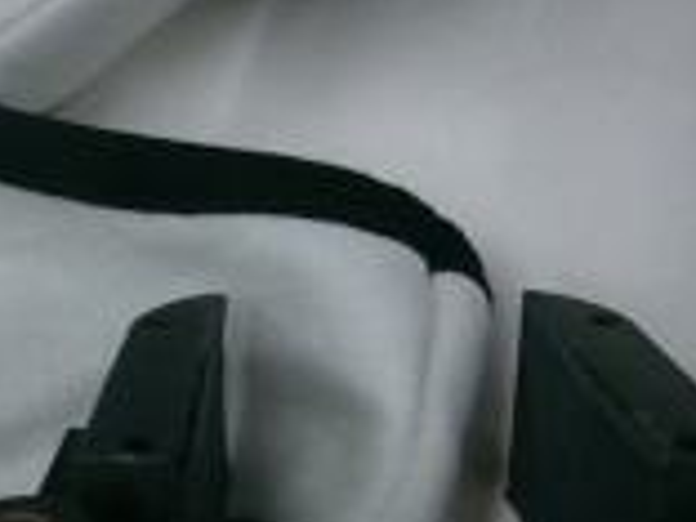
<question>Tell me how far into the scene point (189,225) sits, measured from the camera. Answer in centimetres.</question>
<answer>10.7 centimetres</answer>
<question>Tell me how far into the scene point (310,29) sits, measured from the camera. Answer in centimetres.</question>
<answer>13.2 centimetres</answer>
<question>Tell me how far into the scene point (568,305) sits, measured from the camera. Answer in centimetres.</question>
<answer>9.3 centimetres</answer>
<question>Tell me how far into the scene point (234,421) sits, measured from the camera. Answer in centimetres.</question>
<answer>9.9 centimetres</answer>
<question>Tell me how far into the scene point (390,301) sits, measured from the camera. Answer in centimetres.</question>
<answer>10.1 centimetres</answer>
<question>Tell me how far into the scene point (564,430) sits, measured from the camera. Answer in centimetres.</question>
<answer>8.4 centimetres</answer>
